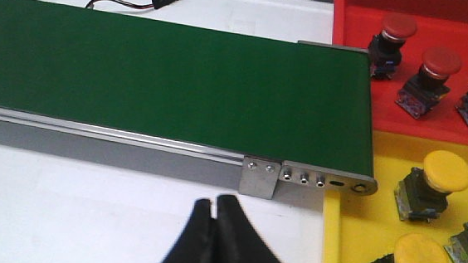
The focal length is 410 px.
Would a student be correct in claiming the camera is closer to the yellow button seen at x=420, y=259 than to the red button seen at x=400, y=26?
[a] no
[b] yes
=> b
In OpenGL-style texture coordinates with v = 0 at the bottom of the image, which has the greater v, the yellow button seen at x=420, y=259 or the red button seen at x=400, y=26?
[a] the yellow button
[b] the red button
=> b
